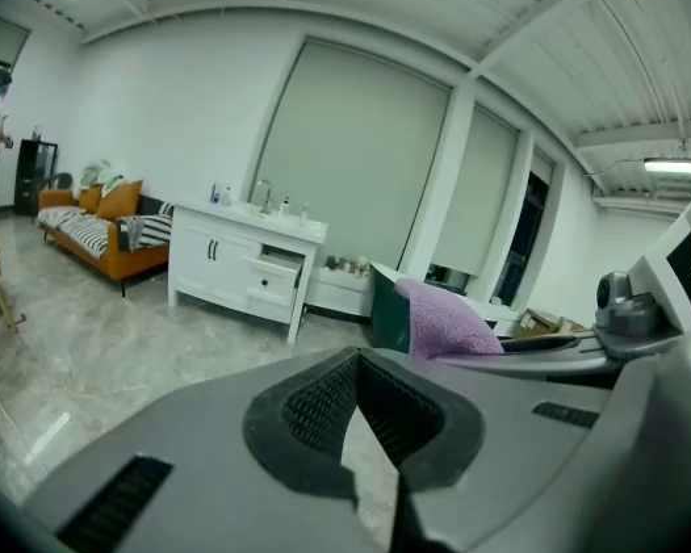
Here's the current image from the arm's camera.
range to the spot at 352,325: 1.82 meters.
the spot at 421,151 depth (from camera): 1.56 meters.
the white sink cabinet at 247,262 camera depth: 0.94 meters.
